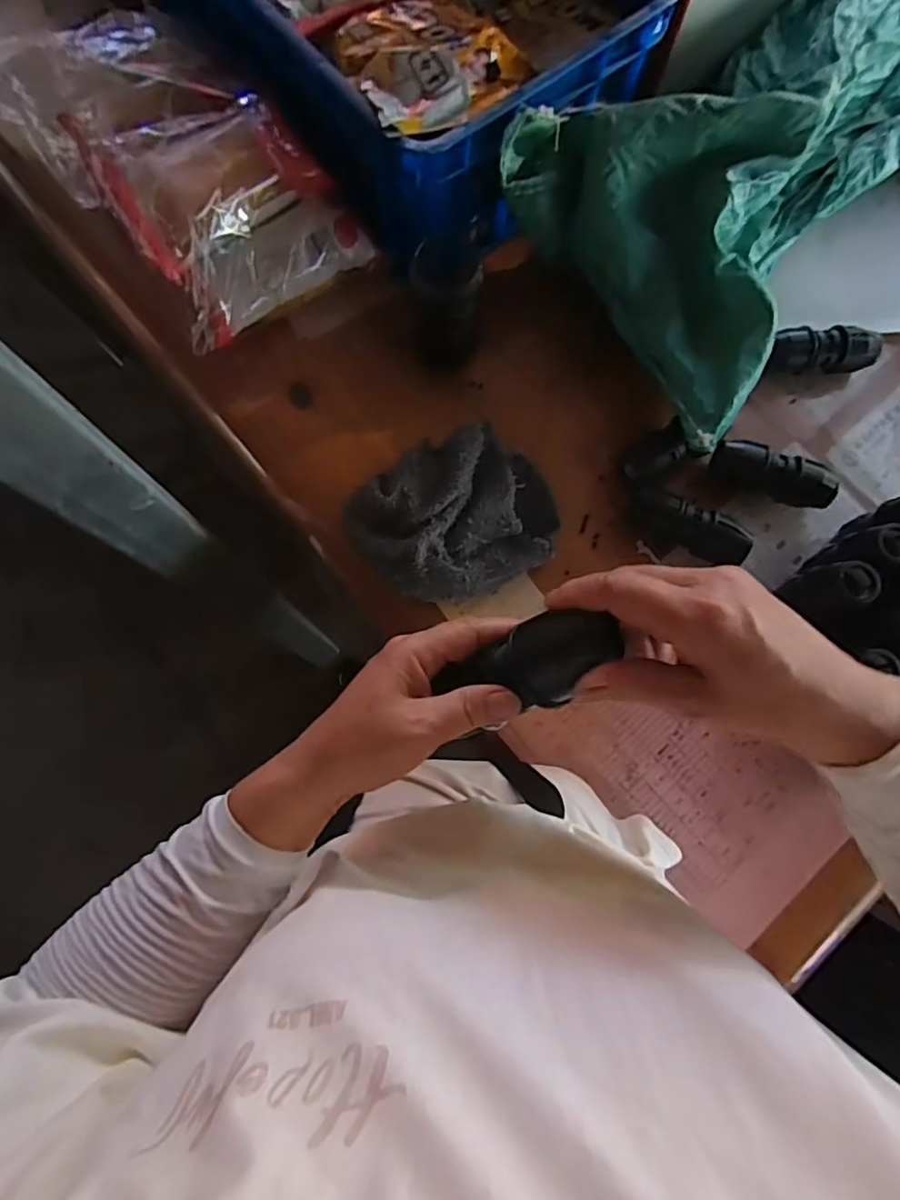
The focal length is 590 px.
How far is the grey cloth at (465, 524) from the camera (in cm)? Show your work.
Opposite edges: (373, 569), (539, 473)
Physical size ≈ 18.8 cm
Size in the image = √((539 - 373)² + (569 - 473)²) = 192 px
Depth = focal length × physical size / size in the image = 590 × 18.8 / 192 = 57.8 cm
